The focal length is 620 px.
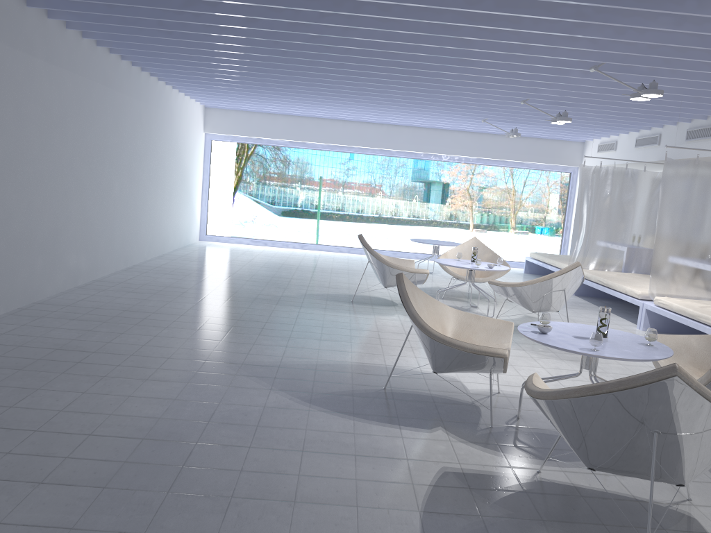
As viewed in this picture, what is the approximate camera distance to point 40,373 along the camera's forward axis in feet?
12.0

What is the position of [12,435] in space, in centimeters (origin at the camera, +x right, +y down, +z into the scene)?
(-157, 77, 281)

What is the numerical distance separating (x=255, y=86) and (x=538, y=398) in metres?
6.63

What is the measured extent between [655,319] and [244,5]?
5.20m

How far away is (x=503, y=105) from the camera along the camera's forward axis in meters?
7.82

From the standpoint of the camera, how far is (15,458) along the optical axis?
8.53ft

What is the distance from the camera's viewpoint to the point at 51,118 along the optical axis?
18.0ft

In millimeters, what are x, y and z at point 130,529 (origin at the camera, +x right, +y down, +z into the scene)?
(-790, 924, 2166)

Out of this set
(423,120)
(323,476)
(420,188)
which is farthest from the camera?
(420,188)

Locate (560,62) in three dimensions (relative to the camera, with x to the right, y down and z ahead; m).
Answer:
(1.79, -1.79, 5.38)

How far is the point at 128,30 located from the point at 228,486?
182 inches

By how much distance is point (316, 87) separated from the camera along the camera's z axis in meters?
7.75

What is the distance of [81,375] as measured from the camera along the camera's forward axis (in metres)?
3.69

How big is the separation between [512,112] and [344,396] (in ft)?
19.8

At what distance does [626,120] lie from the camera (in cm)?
822

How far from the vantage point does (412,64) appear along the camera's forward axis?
6.04 meters

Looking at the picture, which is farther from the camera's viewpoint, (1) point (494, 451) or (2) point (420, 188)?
(2) point (420, 188)

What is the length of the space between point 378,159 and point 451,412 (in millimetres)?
10000

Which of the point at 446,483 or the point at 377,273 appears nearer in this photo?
the point at 446,483

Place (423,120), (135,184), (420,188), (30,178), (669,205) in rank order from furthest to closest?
(420,188) → (423,120) → (135,184) → (669,205) → (30,178)

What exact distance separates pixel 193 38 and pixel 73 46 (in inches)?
46.3

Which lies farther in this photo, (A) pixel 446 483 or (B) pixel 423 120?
(B) pixel 423 120

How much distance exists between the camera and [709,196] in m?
6.54
